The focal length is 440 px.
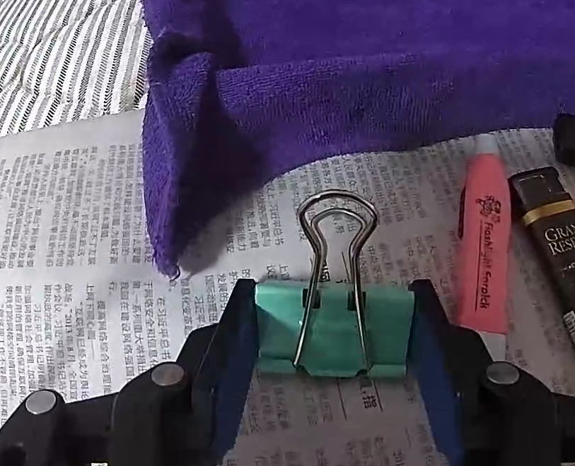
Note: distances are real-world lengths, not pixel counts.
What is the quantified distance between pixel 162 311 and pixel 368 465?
0.247ft

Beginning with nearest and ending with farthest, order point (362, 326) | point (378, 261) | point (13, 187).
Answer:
point (362, 326), point (378, 261), point (13, 187)

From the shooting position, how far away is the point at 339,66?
0.407ft

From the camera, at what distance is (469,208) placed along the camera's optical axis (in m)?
0.128

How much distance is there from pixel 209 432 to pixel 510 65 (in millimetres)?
138

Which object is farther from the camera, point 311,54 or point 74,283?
point 311,54

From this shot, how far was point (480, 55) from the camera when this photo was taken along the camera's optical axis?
0.404ft

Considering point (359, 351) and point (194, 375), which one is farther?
point (359, 351)

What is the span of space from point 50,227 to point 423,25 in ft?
0.611

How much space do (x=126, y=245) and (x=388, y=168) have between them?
9.5 cm

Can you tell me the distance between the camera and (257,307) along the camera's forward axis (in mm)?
114

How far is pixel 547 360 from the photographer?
4.41 inches

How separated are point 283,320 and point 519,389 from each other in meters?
0.062

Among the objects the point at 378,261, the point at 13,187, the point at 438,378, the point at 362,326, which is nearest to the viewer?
the point at 438,378

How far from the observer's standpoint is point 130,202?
0.149 meters

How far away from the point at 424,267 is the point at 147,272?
0.088 meters

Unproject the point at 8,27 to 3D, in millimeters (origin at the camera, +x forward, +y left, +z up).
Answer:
(228, 197, 131)

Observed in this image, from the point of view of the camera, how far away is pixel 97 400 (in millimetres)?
79

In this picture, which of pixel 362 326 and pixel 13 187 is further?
pixel 13 187

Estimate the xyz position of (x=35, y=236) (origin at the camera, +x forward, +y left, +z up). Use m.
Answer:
(0.144, 0.095, -0.004)

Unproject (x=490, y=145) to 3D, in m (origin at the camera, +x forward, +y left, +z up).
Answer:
(0.151, -0.078, 0.033)

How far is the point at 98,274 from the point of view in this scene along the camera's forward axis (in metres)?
0.136

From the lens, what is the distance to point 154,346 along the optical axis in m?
0.125
